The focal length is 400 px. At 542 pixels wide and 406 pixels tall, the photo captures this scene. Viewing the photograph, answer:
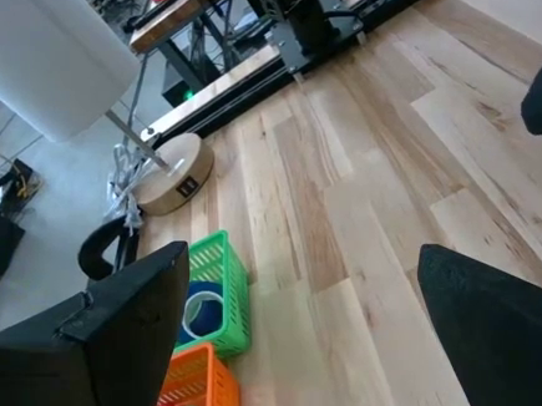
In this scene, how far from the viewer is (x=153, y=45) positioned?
1590 mm

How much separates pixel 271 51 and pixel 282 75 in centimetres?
12.8

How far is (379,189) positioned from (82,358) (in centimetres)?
37.4

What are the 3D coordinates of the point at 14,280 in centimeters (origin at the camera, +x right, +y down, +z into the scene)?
(-183.0, 55.5, 286.3)

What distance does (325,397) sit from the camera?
306mm

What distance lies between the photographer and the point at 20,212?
3755 millimetres

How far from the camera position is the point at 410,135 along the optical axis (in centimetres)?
42.7

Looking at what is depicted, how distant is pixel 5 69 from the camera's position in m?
0.430

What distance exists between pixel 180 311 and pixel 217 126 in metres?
0.603

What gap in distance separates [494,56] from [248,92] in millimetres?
363

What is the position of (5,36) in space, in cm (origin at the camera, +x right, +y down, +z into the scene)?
(-27.4, -17.2, 41.2)

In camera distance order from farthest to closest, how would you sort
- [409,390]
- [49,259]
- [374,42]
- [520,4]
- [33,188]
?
1. [33,188]
2. [49,259]
3. [374,42]
4. [520,4]
5. [409,390]

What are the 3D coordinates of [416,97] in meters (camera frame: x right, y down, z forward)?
(0.166, -0.120, 0.457)

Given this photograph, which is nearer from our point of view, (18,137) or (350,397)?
(350,397)

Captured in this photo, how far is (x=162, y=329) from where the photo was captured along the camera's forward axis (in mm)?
87

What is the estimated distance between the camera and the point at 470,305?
0.085 m

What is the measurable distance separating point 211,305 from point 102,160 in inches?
132.01

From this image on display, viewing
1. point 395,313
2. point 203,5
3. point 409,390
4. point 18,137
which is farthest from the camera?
point 18,137

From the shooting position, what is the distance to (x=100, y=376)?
0.061 metres

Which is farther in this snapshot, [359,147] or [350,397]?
[359,147]

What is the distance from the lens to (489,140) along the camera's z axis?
0.368m

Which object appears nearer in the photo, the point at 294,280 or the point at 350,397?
the point at 350,397

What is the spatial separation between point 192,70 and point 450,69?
57.64 inches
